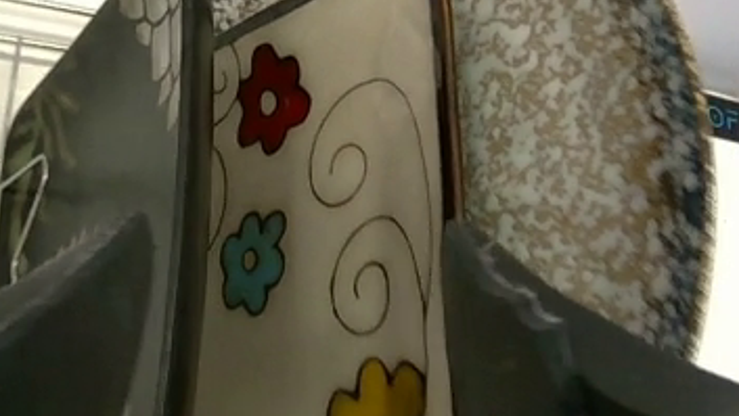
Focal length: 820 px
Q: left or right of the gripper, the speckled grey round plate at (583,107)?
A: Right
Q: Estimate how much forward motion is left before the fingertips come level with the speckled grey round plate. I need it in inches.
A: 2.7in
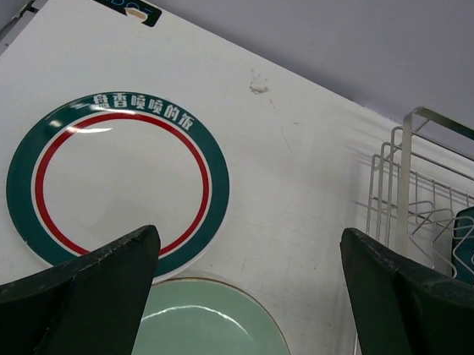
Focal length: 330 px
Q: left or right of the gripper, the white teal-rimmed plate at (115,163)?
A: Left
Q: Estimate how much forward motion is left before the fingertips come level with the white teal-rimmed plate at (115,163). I need it in inches.
A: 6.2in
